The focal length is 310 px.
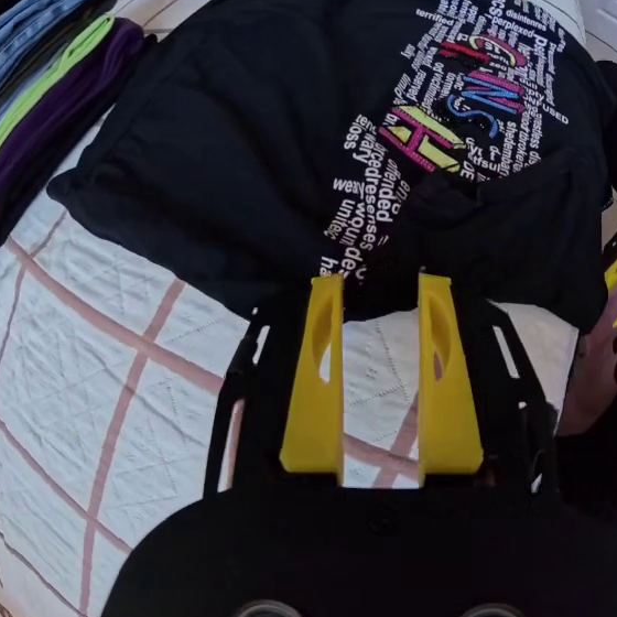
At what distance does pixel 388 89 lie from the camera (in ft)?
0.845

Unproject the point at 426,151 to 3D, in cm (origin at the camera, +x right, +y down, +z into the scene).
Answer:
(10.5, -14.5, 24.6)

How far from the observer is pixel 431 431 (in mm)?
67

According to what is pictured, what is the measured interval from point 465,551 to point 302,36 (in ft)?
1.408

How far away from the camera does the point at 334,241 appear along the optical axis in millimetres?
239

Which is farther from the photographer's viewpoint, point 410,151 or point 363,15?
point 363,15

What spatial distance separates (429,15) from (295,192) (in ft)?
1.224

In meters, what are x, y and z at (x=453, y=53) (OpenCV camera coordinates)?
(0.170, -0.326, 0.276)

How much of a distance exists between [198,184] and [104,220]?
112 millimetres

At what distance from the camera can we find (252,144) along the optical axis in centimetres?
27.8

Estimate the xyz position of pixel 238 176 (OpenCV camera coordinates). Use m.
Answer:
(-0.071, -0.124, 0.279)

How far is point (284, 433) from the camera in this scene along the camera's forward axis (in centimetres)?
7.3

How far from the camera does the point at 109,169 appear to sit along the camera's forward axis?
12.09 inches

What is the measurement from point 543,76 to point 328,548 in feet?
1.729

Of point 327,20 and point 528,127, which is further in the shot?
point 327,20

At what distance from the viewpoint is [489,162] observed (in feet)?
0.808

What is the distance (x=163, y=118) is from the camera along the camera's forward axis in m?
0.313

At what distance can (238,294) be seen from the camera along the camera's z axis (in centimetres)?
24.5

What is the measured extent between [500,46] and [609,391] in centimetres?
67.0

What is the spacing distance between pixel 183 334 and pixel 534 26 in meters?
0.635

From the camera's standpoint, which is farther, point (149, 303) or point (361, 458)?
point (149, 303)
